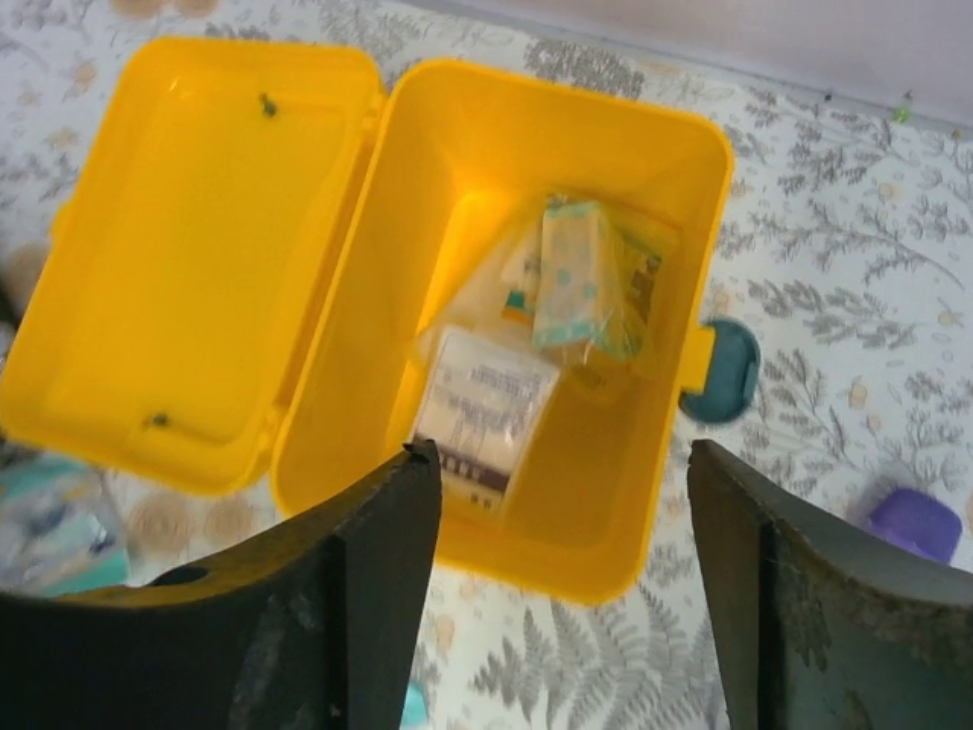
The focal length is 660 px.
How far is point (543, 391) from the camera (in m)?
0.345
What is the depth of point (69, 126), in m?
0.427
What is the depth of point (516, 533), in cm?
38.1
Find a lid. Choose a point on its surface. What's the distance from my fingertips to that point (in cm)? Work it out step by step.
Where the fingertips would meet: pixel (563, 453), depth: about 14.9 cm
Lid: pixel (151, 373), depth: about 32.3 cm
Forward = object depth - fingertip depth = 32.3 - 14.9 = 17.4 cm
Right of the fingertips: about -20.5 cm
Down from the fingertips: about -1.8 cm
Distance = sqrt(forward^2 + right^2 + down^2) = sqrt(17.4^2 + (-20.5)^2 + (-1.8)^2) = 26.9 cm
